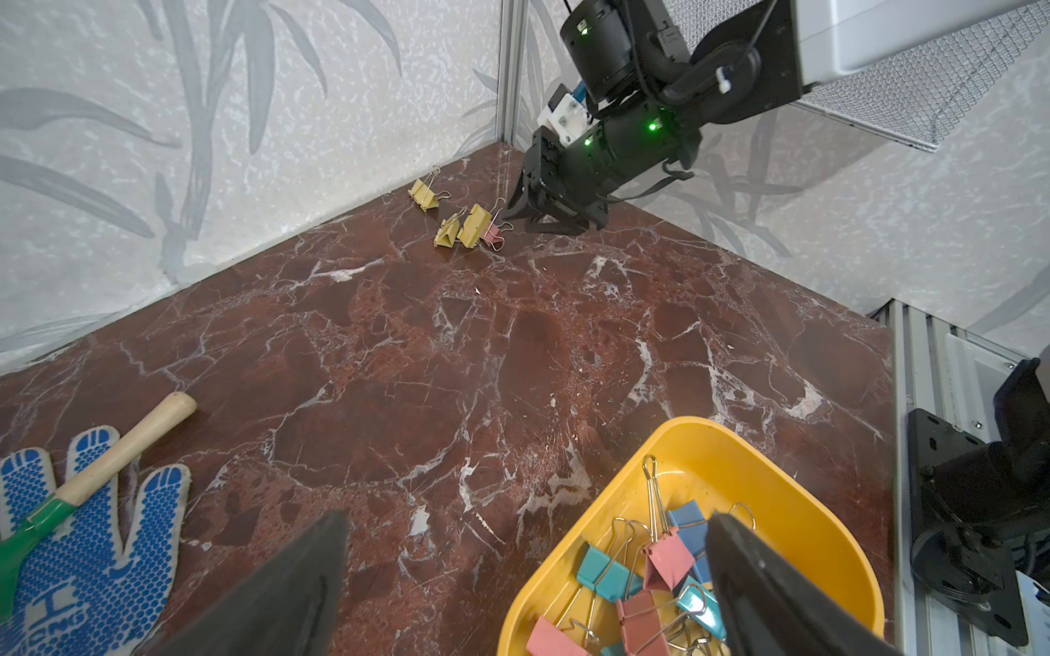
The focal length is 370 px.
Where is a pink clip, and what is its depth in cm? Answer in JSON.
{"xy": [669, 556], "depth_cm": 26.3}
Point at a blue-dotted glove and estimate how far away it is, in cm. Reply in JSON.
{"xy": [93, 589], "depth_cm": 23.7}
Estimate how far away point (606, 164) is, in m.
0.328
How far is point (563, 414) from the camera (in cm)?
36.7
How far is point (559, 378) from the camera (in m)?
0.395
